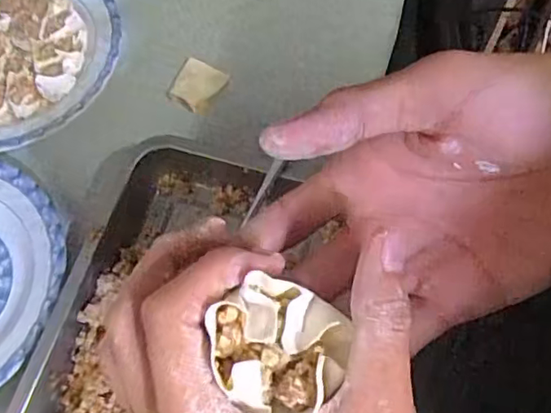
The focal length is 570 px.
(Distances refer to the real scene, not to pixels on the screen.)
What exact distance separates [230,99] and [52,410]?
0.309 meters

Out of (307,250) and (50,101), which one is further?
(50,101)

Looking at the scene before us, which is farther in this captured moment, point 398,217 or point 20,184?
point 20,184

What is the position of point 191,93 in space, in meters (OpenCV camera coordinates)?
(-0.080, -0.108, 0.549)

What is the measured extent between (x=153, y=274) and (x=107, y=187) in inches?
13.23

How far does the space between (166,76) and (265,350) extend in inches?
16.34

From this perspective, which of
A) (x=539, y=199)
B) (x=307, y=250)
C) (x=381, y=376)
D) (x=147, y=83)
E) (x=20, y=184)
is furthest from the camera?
(x=147, y=83)

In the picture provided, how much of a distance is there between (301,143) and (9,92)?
439 millimetres

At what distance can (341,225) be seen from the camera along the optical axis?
228mm

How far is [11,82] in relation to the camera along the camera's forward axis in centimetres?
53.5

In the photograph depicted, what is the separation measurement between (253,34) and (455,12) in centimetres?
71.0

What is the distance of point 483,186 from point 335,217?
5.7 cm

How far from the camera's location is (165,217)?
0.505 metres

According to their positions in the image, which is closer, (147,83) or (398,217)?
(398,217)

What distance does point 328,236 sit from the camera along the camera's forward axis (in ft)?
0.750

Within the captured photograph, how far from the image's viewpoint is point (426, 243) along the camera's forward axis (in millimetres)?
220

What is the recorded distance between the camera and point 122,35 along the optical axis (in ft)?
1.826

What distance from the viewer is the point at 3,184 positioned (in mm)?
501

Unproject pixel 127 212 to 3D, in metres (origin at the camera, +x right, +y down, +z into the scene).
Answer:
(-0.130, 0.005, 0.506)

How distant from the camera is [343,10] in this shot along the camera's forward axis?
0.585 metres

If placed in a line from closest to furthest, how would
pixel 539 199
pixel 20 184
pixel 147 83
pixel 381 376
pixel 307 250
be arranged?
pixel 381 376 → pixel 539 199 → pixel 307 250 → pixel 20 184 → pixel 147 83

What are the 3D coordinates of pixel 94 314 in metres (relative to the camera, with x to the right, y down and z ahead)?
(-0.141, 0.084, 0.448)

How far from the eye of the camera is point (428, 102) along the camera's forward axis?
190 millimetres
